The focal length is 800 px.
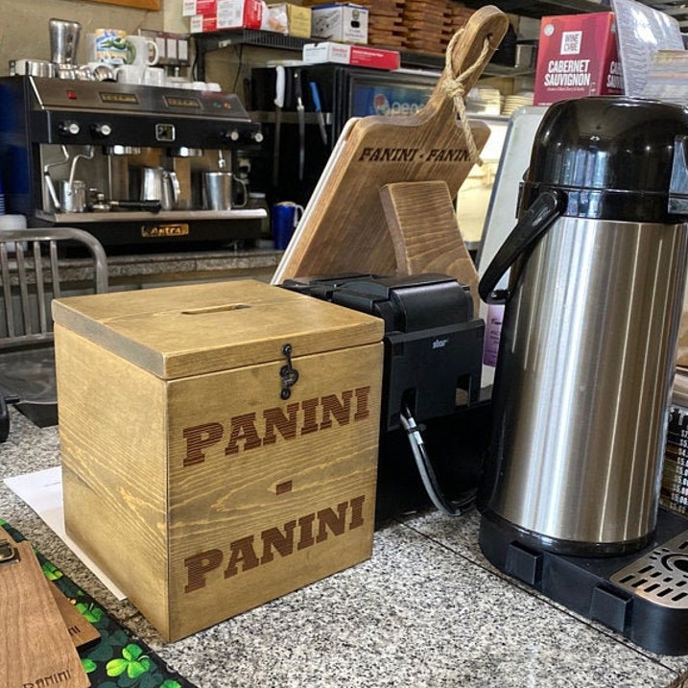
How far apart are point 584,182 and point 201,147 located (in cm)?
214

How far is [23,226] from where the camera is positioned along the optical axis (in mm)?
2481

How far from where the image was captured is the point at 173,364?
24.1 inches

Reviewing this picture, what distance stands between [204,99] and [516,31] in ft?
8.05

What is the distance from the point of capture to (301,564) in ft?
2.49

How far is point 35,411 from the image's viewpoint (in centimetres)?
123

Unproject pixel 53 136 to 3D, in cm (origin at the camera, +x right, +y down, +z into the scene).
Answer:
(-86, -61, 237)

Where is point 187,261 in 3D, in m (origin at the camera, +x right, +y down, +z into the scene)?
(-0.53, -0.28, 2.72)

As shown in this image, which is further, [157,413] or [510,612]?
[510,612]

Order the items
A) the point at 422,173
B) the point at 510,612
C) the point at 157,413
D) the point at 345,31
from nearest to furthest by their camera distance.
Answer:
the point at 157,413, the point at 510,612, the point at 422,173, the point at 345,31

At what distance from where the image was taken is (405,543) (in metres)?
0.86

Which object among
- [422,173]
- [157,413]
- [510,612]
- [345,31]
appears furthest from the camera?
[345,31]

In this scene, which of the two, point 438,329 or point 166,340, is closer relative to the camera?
point 166,340

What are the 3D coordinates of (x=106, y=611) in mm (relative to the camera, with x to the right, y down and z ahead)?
(-210, 236, 702)

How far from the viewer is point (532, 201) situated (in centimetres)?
77

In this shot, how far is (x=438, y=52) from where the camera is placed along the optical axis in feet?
11.9

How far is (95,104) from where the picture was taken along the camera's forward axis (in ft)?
8.06

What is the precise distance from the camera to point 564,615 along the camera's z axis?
745 millimetres

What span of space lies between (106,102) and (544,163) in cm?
205

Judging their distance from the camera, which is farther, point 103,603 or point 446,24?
point 446,24

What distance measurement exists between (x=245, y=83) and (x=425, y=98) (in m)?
0.80

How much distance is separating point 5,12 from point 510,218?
2.27m

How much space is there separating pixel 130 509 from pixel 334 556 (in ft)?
0.69
